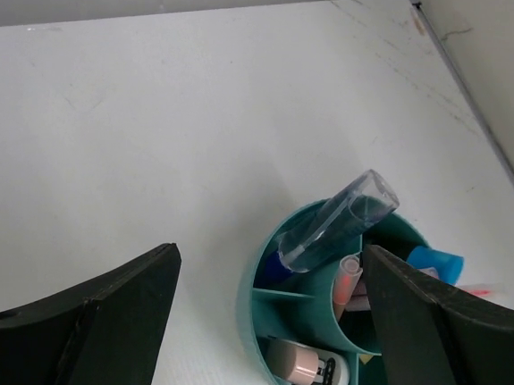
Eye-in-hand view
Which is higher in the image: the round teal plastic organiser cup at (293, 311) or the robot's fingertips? In the image, the robot's fingertips appear higher than the round teal plastic organiser cup at (293, 311).
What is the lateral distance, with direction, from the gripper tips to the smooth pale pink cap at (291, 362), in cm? 1.1 centimetres to the right, approximately.
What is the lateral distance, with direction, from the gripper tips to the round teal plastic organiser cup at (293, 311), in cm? 1.4 centimetres to the right, approximately.
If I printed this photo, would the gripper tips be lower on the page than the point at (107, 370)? No.
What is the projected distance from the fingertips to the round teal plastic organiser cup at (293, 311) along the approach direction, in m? The round teal plastic organiser cup at (293, 311): 0.023 metres.
